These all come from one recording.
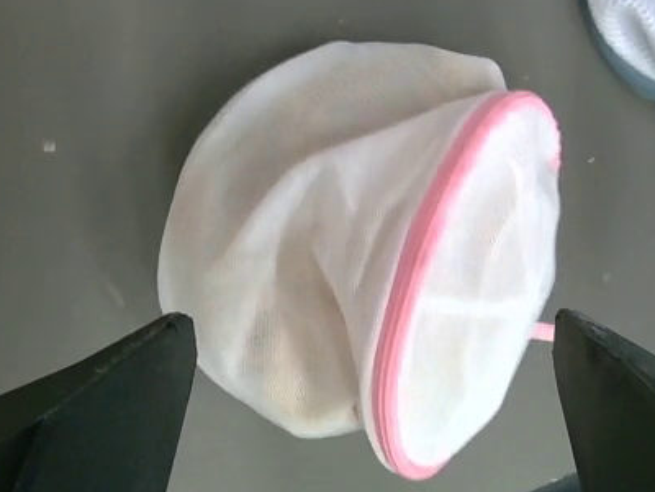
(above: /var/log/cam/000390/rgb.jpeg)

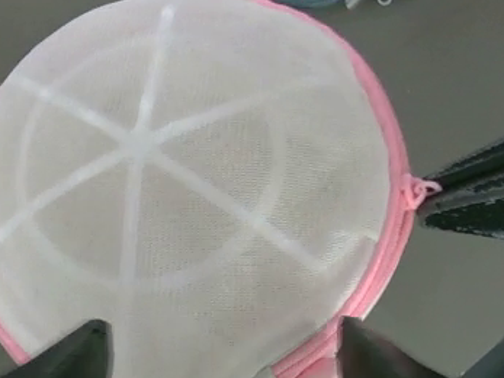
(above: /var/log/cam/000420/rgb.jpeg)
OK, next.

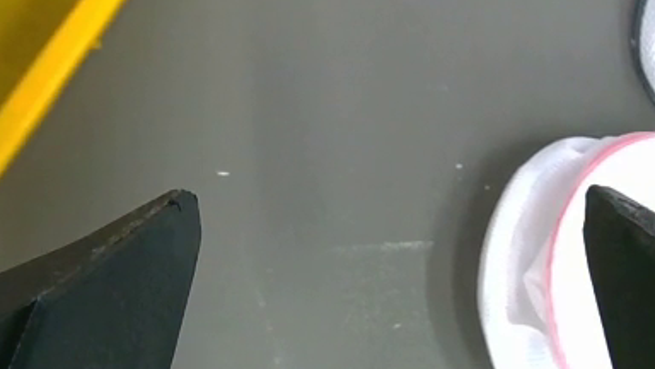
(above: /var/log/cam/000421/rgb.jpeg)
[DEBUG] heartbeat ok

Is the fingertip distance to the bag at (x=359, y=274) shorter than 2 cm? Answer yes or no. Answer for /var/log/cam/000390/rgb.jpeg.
no
